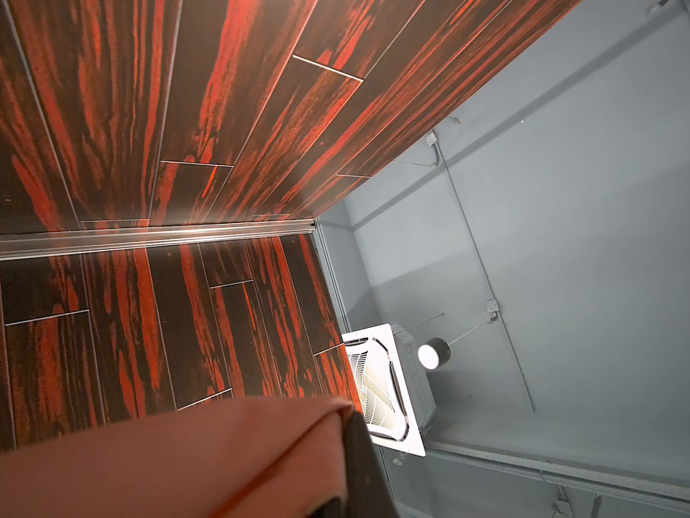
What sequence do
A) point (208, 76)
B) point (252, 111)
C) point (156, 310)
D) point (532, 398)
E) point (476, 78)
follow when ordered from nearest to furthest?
1. point (208, 76)
2. point (252, 111)
3. point (476, 78)
4. point (156, 310)
5. point (532, 398)

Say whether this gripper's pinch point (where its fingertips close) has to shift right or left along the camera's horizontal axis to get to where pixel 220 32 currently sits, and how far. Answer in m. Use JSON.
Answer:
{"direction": "left", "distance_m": 0.119}

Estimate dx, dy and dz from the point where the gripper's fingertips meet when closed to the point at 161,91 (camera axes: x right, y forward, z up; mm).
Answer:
(-203, 231, 227)

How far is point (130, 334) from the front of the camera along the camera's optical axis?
0.58 meters

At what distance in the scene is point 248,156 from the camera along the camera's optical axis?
0.49 m

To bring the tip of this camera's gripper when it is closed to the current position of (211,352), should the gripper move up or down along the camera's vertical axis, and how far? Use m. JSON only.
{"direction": "down", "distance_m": 0.151}

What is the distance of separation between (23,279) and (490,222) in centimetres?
270.6

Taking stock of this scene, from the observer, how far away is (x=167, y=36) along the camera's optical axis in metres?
0.27

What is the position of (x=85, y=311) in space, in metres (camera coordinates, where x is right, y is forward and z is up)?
(-0.507, 0.554, -0.095)

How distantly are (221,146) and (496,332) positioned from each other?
2.74 metres

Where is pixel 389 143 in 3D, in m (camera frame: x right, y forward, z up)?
(0.089, 0.583, 0.213)

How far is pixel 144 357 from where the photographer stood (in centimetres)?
58.5

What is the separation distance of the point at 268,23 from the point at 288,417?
1.110 feet

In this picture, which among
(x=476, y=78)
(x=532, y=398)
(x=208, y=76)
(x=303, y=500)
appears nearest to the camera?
(x=303, y=500)

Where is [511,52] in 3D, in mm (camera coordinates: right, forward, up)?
(245, 441, 286)

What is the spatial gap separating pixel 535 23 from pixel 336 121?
0.29 metres

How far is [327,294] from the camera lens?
0.90 meters

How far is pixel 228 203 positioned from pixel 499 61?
54.9 cm

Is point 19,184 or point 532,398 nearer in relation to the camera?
point 19,184

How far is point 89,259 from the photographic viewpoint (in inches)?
22.98

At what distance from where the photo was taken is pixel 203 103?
35.6 cm

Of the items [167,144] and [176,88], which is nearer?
[176,88]

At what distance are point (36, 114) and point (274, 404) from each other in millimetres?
418

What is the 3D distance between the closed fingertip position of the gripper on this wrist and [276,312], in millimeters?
720

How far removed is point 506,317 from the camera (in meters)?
2.51

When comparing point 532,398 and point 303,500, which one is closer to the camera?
point 303,500

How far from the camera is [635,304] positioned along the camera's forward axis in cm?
191.8
